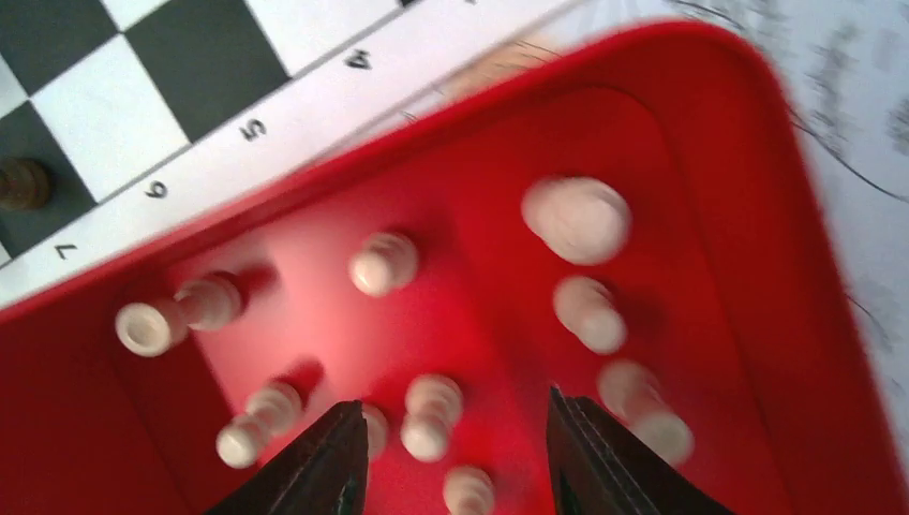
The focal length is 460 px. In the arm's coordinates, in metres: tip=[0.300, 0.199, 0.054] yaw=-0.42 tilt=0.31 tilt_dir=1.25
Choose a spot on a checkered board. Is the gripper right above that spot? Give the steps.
Checkered board: pixel (175, 99)
Spot straight below the gripper: (472, 353)
Error right in the image ≈ -0.087 m
Error up in the image ≈ 0.077 m
Image right, in the arm's axes = (cos(yaw), sin(yaw)) = (cos(-0.42), sin(-0.42)) = (0.913, -0.408)
Image up, in the arm's axes = (-sin(yaw), cos(yaw)) = (0.408, 0.913)
Move = error right × image right + error up × image up = -0.087 × (0.913, -0.408) + 0.077 × (0.408, 0.913) = (-0.048, 0.106) m
New position = tip + move = (0.300, 0.199) + (-0.048, 0.106) = (0.252, 0.305) m
Length of the move = √((-0.048)² + 0.106²) = 0.116 m
Lined up (within 0.02 m)? 0.116 ≥ 0.02, so no
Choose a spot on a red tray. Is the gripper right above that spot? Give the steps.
Red tray: pixel (652, 113)
Spot straight below the gripper: (472, 353)
Error right in the image ≈ 0.049 m
Error up in the image ≈ 0.069 m
Image right, in the arm's axes = (cos(yaw), sin(yaw)) = (cos(-0.42), sin(-0.42)) = (0.913, -0.408)
Image up, in the arm's axes = (-sin(yaw), cos(yaw)) = (0.408, 0.913)
Move = error right × image right + error up × image up = 0.049 × (0.913, -0.408) + 0.069 × (0.408, 0.913) = (0.073, 0.043) m
New position = tip + move = (0.300, 0.199) + (0.073, 0.043) = (0.373, 0.242) m
Length of the move = √(0.073² + 0.043²) = 0.085 m
Lined up (within 0.02 m)? 0.085 ≥ 0.02, so no
